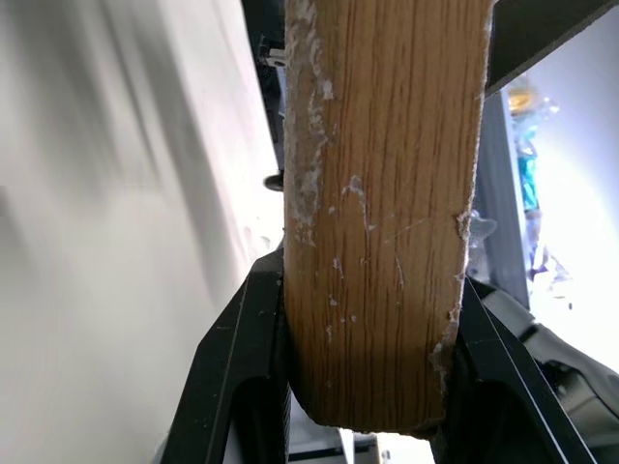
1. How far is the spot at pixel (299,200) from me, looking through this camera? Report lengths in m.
Around 0.061 m
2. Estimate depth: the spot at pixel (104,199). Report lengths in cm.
Around 18.7 cm
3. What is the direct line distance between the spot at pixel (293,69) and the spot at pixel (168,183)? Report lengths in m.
Around 0.219 m
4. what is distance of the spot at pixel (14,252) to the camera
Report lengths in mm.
Around 132 mm
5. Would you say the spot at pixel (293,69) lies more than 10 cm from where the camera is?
Nope
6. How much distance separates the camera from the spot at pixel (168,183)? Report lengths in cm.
Around 25.7 cm
